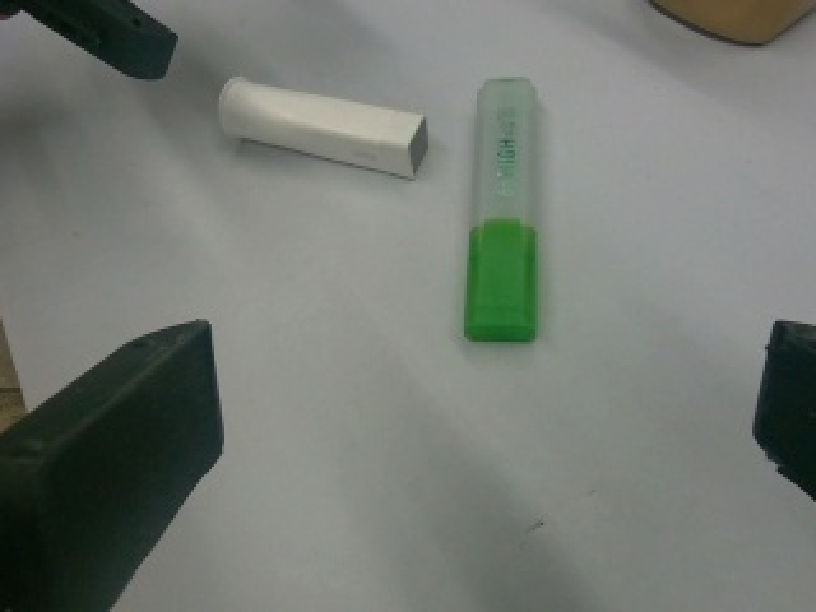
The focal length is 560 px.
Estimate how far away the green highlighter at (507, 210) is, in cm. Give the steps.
Actual size ≈ 2.1 cm
Edges: (475, 210), (534, 210)
Size in the image = 534 - 475 = 59 px
Depth = focal length * actual size / size in the image = 560 * 2.1 / 59 = 19.9 cm
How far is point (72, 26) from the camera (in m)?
0.173
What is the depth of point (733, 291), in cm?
18.6
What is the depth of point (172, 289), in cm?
21.6
